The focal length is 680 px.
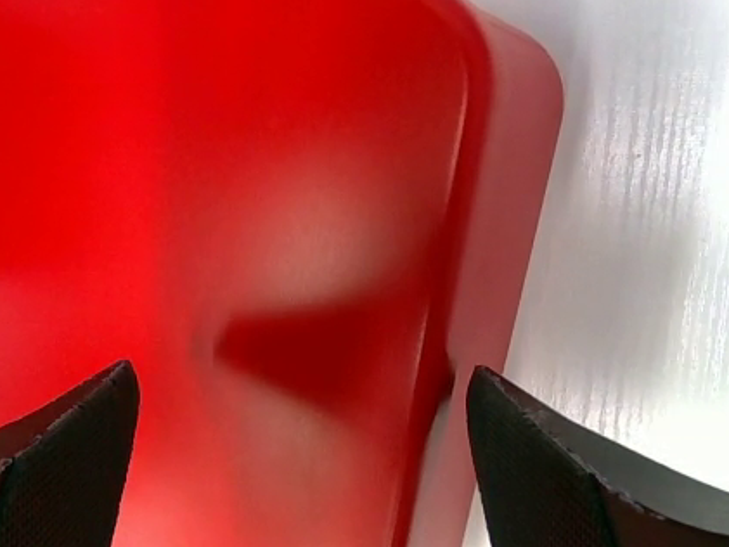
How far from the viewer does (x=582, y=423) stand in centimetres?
19.0

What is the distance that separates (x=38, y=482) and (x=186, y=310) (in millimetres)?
74

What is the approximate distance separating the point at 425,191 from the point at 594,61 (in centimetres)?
7.4

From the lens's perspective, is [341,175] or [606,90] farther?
[606,90]

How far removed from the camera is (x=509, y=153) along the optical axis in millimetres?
145

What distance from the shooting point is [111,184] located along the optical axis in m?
0.168

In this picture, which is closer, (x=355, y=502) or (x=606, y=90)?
(x=355, y=502)

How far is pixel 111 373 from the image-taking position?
13.2 centimetres

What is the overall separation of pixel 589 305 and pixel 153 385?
0.117m

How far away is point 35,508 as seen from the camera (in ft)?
0.296

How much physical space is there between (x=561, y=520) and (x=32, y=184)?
0.159 metres

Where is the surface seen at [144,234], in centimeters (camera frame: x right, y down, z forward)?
(-5.5, -1.0, 16.5)

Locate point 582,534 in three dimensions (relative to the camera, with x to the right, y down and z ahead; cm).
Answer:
(2.8, 3.4, 8.8)

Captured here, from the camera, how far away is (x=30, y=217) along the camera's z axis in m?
0.184

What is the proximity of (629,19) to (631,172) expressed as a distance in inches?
1.43

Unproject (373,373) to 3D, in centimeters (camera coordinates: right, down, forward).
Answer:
(0.2, 2.1, 14.2)

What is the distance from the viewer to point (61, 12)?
167mm

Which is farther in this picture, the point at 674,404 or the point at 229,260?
the point at 674,404

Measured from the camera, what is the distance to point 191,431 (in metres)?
0.168

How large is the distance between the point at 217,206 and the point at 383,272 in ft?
0.142

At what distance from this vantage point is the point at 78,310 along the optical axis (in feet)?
0.593
